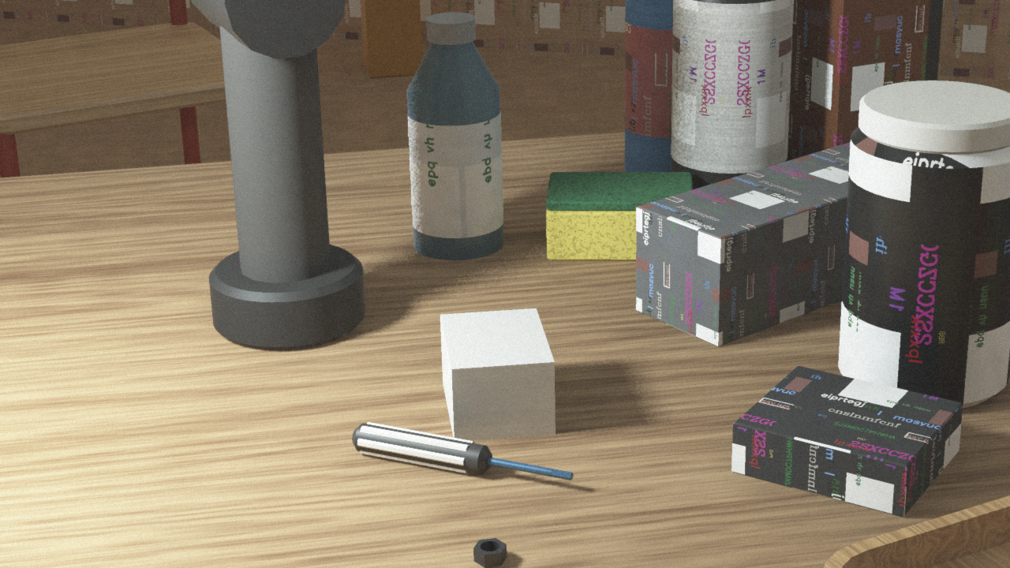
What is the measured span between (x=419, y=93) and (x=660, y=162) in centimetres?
20.8

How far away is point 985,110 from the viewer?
0.857m

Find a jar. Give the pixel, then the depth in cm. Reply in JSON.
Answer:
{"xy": [929, 241], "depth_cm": 85.5}

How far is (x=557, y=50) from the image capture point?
452.3 cm

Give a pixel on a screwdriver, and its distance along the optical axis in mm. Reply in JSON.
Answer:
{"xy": [436, 451], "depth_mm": 842}

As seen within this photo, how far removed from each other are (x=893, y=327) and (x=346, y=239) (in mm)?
401

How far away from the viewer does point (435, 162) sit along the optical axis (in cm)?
108.1

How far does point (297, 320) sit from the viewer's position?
0.972 meters

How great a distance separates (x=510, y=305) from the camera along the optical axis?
3.392 feet

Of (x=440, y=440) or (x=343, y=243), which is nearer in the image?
(x=440, y=440)

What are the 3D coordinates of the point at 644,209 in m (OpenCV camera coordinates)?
(0.079, -0.042, 0.994)

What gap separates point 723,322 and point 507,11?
11.910 ft

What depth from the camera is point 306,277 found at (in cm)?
98.6

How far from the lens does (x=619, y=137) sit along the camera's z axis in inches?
52.36

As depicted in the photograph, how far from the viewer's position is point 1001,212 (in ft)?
2.803

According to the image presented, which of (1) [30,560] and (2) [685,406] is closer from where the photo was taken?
(1) [30,560]

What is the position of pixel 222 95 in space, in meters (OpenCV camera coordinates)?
(-0.423, -0.282, 2.628)

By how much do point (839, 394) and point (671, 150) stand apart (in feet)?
1.236
